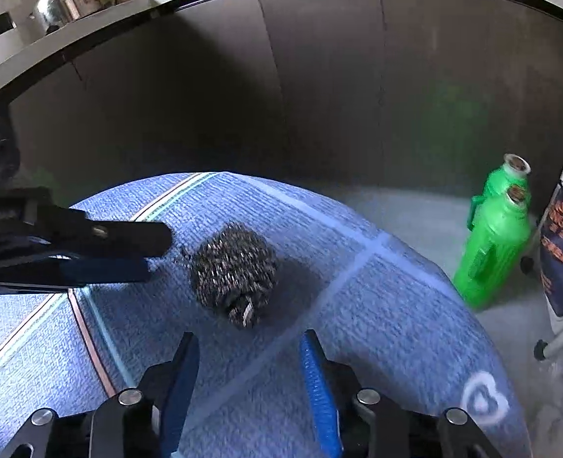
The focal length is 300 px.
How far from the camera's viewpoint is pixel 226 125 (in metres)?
0.96

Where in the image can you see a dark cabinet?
[306, 84]

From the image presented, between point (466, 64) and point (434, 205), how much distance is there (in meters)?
0.48

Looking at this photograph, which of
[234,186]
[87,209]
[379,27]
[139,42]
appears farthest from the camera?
[139,42]

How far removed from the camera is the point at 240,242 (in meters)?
0.15

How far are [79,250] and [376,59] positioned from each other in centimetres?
80.4

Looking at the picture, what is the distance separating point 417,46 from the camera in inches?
24.10

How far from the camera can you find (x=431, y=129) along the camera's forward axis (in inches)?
30.21

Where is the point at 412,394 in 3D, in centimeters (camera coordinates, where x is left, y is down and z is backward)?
(-6.1, 7.1, -11.2)

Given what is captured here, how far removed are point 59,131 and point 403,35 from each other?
32.69 inches

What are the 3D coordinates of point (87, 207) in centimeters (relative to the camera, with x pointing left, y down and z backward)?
(20.1, -2.8, -27.2)

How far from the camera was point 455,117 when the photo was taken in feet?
2.33

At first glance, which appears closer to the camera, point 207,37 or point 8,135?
point 8,135

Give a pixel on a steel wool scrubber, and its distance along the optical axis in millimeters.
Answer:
[235,274], 140 millimeters

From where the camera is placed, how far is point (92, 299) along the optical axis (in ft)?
0.61

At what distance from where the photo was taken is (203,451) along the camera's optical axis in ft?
0.36

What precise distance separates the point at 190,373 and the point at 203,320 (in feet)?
0.22

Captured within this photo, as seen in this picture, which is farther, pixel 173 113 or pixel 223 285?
pixel 173 113

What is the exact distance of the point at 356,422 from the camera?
0.07m
